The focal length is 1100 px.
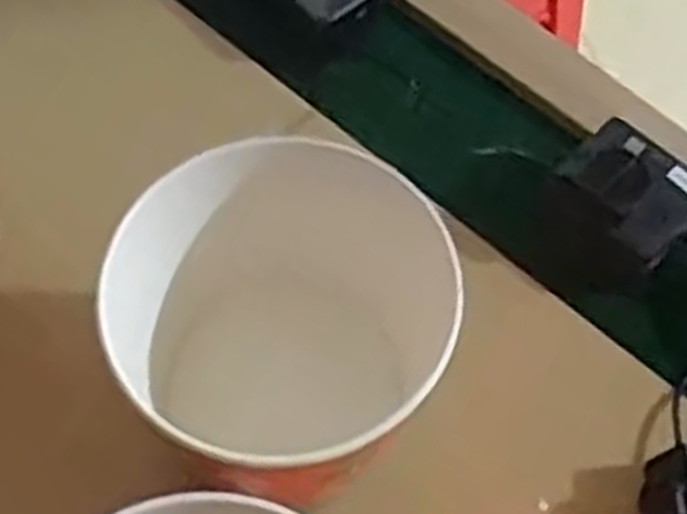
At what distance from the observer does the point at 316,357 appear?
63.1cm

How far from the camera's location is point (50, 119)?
69.1 centimetres

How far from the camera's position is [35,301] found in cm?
64.3

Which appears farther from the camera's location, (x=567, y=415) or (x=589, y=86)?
(x=589, y=86)

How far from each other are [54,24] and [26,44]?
2.7 centimetres

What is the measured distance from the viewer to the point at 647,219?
0.636m

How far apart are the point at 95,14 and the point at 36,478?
1.015 ft

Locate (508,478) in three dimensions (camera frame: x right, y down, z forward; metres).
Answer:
(0.092, 0.123, 0.615)

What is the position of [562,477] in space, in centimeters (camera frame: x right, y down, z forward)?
(12.2, 12.3, 61.6)

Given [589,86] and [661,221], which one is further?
[589,86]

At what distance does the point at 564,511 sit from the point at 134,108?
0.363 m

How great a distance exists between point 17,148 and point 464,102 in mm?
287

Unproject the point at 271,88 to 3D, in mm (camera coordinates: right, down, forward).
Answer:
(-48, -111, 725)

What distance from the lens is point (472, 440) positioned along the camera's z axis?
62.5 cm

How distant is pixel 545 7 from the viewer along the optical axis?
3.699ft

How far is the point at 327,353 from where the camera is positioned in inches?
24.90

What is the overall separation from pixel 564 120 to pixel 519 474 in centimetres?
24.0

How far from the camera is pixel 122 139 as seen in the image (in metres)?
0.694

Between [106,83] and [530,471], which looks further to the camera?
[106,83]

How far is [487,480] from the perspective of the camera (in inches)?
24.11

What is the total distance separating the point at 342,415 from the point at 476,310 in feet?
0.329
